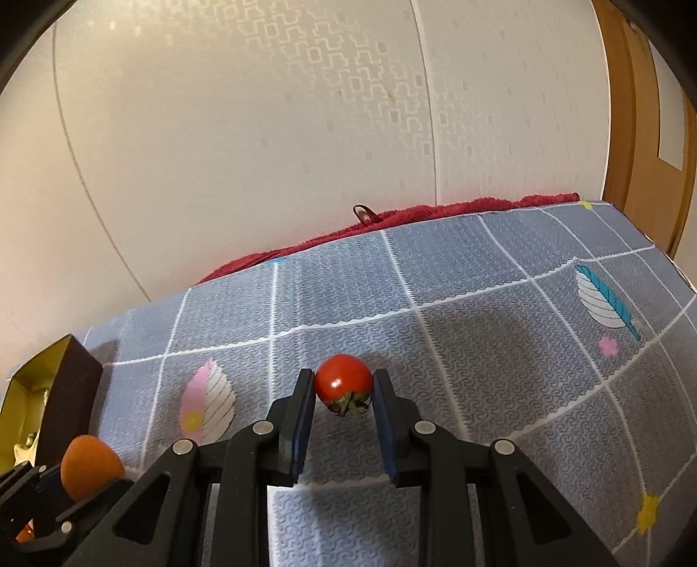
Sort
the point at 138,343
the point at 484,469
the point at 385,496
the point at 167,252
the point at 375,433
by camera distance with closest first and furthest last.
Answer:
the point at 484,469 < the point at 385,496 < the point at 375,433 < the point at 138,343 < the point at 167,252

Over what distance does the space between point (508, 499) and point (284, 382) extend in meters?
0.14

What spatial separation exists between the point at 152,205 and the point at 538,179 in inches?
18.94

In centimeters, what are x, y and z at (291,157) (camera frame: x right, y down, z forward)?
(-4.9, -14.2, 22.9)

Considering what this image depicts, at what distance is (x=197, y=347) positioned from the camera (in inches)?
7.81

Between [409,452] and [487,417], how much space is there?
7.6 centimetres

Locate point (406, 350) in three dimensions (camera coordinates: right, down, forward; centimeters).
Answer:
(4.0, 2.9, 16.3)

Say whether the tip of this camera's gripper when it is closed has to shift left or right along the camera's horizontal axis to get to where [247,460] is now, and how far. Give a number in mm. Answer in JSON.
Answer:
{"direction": "left", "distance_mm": 28}

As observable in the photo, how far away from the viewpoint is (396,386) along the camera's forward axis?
0.481 ft

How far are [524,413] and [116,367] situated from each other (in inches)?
13.55

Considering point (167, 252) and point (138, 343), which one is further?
point (167, 252)

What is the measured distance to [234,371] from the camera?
0.17m

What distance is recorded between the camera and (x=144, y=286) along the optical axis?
29.4cm

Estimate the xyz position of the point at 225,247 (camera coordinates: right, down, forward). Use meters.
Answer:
(-0.134, -0.064, 0.282)

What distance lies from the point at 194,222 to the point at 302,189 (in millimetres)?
126

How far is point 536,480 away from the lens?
0.157ft

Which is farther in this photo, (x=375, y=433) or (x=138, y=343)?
(x=138, y=343)

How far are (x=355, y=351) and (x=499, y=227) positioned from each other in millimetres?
198

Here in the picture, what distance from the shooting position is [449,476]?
0.06m

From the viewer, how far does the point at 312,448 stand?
0.13m

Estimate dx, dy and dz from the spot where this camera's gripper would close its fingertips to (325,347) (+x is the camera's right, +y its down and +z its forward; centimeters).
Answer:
(-1.3, -0.8, 4.7)

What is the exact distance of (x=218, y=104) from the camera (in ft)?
0.58

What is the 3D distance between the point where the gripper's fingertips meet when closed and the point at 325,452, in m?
0.04

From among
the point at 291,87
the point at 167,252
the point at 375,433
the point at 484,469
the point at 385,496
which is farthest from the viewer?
the point at 167,252

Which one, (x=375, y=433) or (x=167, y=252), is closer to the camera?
(x=375, y=433)

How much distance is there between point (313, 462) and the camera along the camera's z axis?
12.2 centimetres

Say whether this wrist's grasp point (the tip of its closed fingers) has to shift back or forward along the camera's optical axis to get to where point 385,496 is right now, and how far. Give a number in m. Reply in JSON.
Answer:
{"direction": "back", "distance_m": 0.026}
